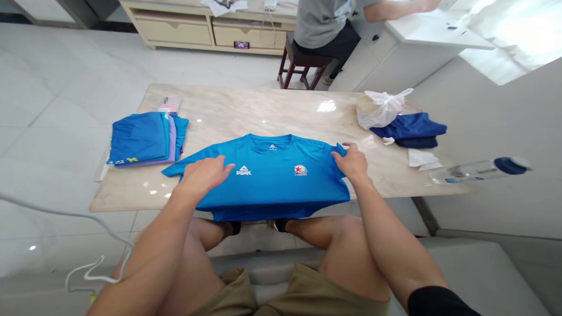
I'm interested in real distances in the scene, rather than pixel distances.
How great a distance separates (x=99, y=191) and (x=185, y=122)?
0.388 metres

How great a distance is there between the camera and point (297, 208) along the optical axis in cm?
75.2

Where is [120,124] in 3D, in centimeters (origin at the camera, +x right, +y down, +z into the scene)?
(-53.8, -14.9, 49.2)

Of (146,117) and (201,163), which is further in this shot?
(146,117)

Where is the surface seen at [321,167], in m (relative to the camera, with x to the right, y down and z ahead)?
(0.147, 0.045, 0.623)

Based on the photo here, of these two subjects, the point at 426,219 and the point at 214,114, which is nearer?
the point at 214,114

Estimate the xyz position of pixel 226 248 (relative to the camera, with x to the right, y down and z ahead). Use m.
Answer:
(-0.275, 0.599, 0.823)

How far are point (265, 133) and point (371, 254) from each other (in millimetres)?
543

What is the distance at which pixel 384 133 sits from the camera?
738 millimetres

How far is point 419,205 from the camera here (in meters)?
1.148

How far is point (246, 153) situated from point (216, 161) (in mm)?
223

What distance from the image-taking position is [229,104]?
69.0 cm

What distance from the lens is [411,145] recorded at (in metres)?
0.745

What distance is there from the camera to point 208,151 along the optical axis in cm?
56.8

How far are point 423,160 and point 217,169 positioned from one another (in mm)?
780

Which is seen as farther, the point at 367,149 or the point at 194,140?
the point at 367,149

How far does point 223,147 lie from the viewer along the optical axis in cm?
58.6

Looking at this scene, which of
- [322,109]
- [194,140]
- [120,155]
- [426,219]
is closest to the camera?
[120,155]

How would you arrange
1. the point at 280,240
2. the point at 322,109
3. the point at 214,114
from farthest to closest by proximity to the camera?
the point at 280,240
the point at 322,109
the point at 214,114

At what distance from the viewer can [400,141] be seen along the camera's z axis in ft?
2.391

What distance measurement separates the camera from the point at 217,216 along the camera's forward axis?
2.272ft

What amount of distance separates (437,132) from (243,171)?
0.810m

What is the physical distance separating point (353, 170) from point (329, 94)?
0.639 m
